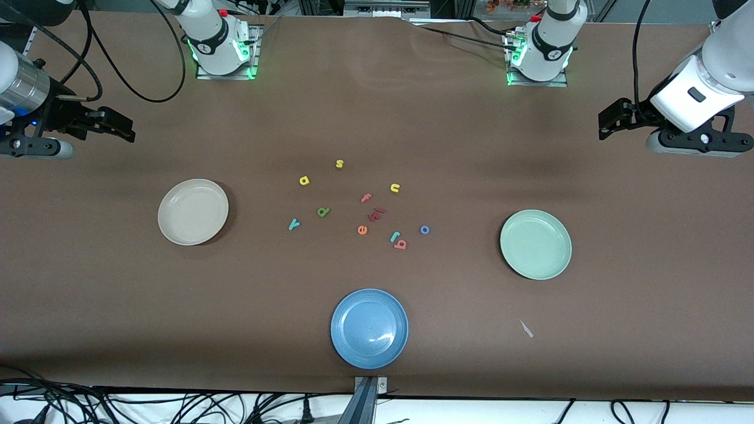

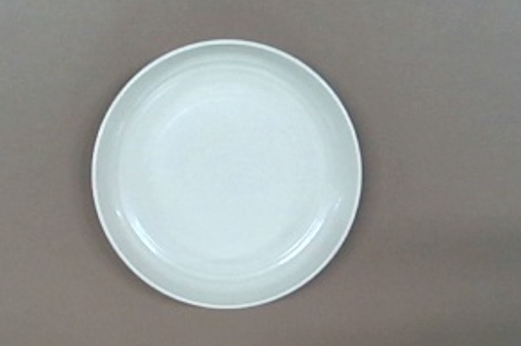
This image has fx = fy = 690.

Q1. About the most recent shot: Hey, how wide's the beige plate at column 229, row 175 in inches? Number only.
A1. 7.9

